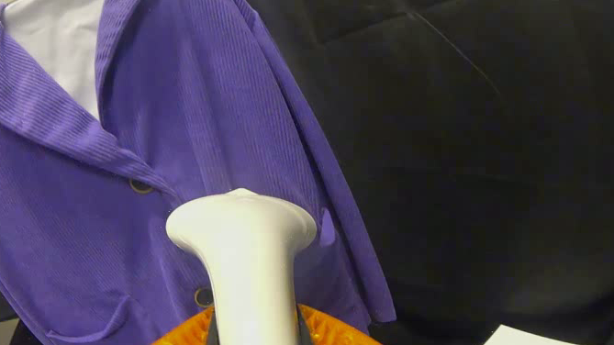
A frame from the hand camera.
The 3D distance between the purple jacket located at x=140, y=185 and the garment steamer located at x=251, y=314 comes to 0.157 m.
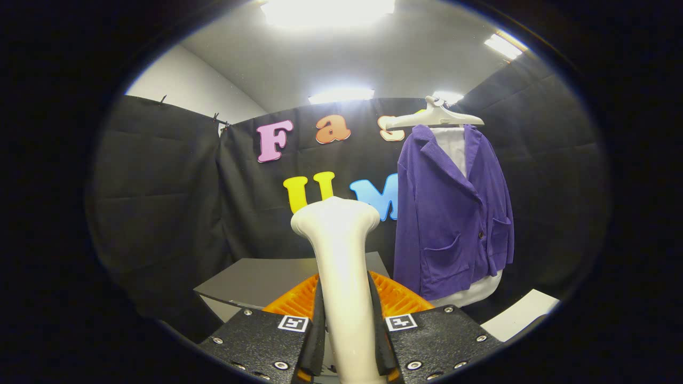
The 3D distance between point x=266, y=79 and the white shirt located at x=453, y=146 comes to 2.660 m.
